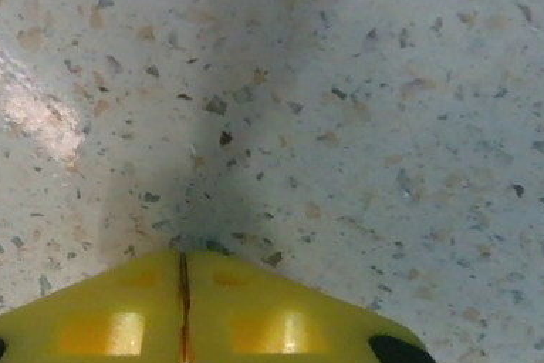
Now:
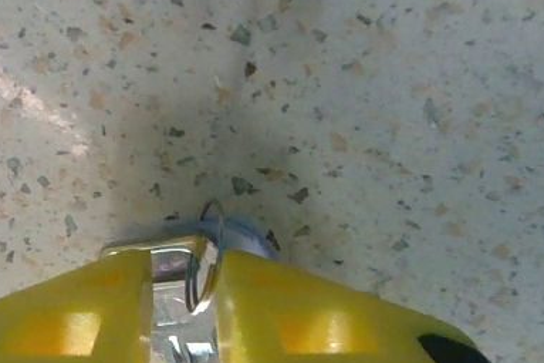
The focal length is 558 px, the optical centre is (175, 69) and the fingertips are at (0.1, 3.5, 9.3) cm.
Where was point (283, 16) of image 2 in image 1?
[258, 88]
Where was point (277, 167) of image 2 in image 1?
[252, 232]
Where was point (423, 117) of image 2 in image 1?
[396, 187]
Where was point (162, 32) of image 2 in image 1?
[137, 100]
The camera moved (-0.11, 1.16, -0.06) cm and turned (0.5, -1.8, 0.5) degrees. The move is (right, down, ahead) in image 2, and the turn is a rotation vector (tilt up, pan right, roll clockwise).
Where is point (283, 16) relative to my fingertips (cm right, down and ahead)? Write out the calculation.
Match in image 1: (258, 88)
Lens distortion: small
Corrected for the turn = (258, 88) rotated by (-0.5, 1.8, -0.5) degrees = (276, 92)
Shift in y = 92 − 16 = 76 px
Pixels from centre = 92 − 69 = 23 px
Depth = (focal length × move down − pixels from centre × move ahead) / shift = (558 × 1.16 − 23 × (-0.06)) / 76 = (647.28 − (-1.38)) / 76 = 648.66 / 76 = 8.5 cm
Right of the camera = (x − centre x) × depth / focal length = (283 − 175) × 8.5 / 558 = 1.6 cm
Down from the camera = (y − centre y) × depth / focal length = (16 − 69) × 8.5 / 558 = -0.8 cm
From the fingertips = (right, down, depth) − fingertips = (1.6, -0.8, 8.5) − (0.1, 3.5, 9.3) = (1.5, -4.3, -0.8) cm
If I closed now, would that point be between the fingertips? no
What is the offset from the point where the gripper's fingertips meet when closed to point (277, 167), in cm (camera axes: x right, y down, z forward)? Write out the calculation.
Match in image 1: (252, 232)
Lens distortion: small
Corrected for the turn = (252, 232) rotated by (-0.5, 1.8, -0.5) degrees = (272, 237)
Shift in y = 237 − 167 = 70 px
Pixels from centre = 237 − 69 = 168 px
Depth = (focal length × move down − pixels from centre × move ahead) / shift = (558 × 1.16 − 168 × (-0.06)) / 70 = (647.28 − (-10.08)) / 70 = 657.36 / 70 = 9.4 cm
Right of the camera = (x − centre x) × depth / focal length = (277 − 175) × 9.4 / 558 = 1.7 cm
Down from the camera = (y − centre y) × depth / focal length = (167 − 69) × 9.4 / 558 = 1.7 cm
From the fingertips = (right, down, depth) − fingertips = (1.7, 1.7, 9.4) − (0.1, 3.5, 9.3) = (1.6, -1.8, 0.1) cm
If I closed now, would that point be between the fingertips? maybe
